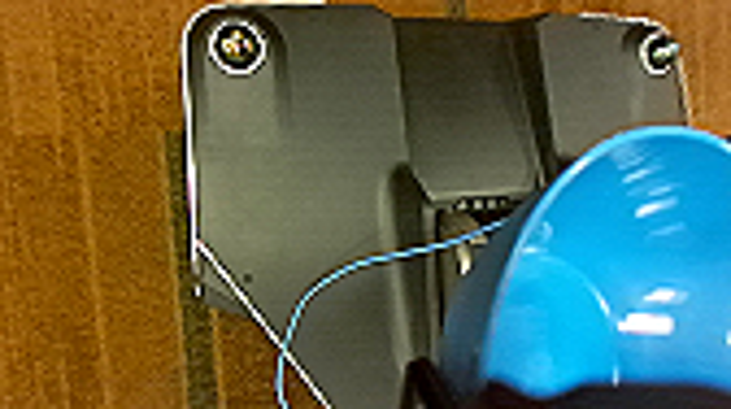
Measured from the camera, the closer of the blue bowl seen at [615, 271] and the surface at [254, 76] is the blue bowl seen at [615, 271].
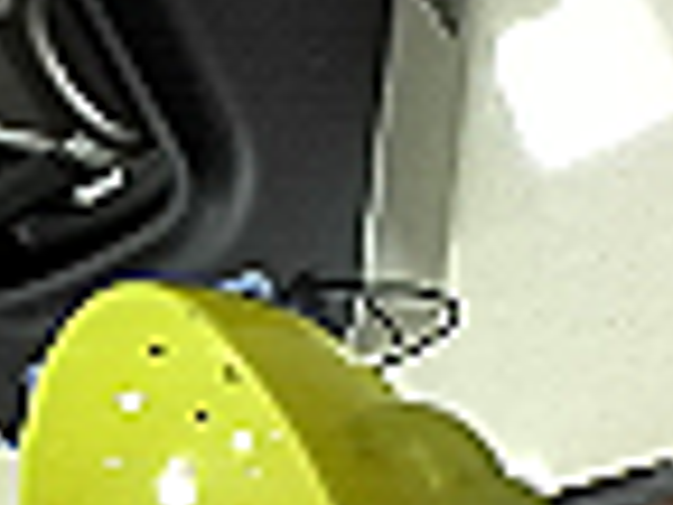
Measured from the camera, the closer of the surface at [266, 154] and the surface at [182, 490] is the surface at [182, 490].
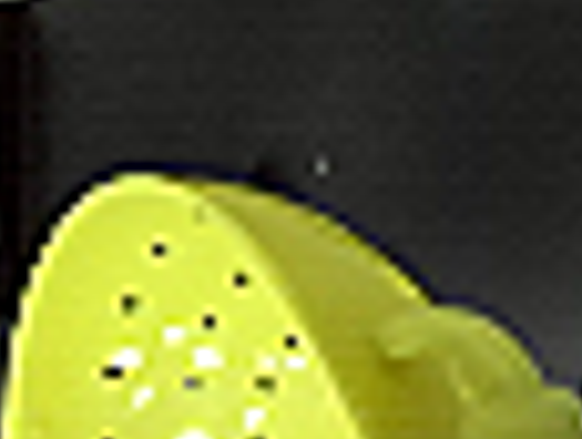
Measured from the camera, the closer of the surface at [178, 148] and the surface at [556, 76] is the surface at [556, 76].
